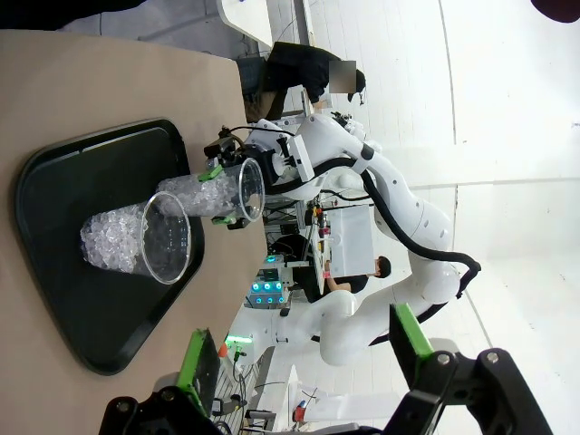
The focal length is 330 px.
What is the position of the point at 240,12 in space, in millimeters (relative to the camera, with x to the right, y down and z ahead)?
(-165, -650, 786)

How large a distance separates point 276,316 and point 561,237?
432.2cm

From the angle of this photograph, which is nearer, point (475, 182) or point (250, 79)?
point (250, 79)

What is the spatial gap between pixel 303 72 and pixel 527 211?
3.229m

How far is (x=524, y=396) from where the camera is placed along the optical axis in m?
0.073

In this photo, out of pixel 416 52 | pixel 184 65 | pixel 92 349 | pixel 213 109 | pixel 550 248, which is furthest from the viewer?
pixel 550 248

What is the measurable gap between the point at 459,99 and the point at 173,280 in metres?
3.786

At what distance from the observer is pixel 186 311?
1.757 feet

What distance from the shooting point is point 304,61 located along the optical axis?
6.899 ft

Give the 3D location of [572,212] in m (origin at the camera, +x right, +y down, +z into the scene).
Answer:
(3.606, -0.305, 3.197)

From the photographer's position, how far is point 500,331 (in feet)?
8.883

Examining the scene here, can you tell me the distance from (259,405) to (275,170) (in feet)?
9.511

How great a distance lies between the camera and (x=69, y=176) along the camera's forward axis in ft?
0.944

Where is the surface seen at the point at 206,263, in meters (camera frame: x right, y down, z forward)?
(-0.179, 0.054, 0.622)

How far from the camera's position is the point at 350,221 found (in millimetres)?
2806

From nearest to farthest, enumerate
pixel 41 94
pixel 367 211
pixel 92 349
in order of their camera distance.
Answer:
pixel 41 94, pixel 92 349, pixel 367 211

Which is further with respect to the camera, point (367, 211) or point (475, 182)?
point (475, 182)

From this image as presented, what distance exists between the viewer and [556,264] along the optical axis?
326.9 cm

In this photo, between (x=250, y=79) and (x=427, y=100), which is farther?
(x=427, y=100)

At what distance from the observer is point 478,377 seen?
0.094 m

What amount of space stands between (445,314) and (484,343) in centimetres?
59.1

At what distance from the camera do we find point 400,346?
0.121m

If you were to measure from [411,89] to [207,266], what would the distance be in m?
3.465
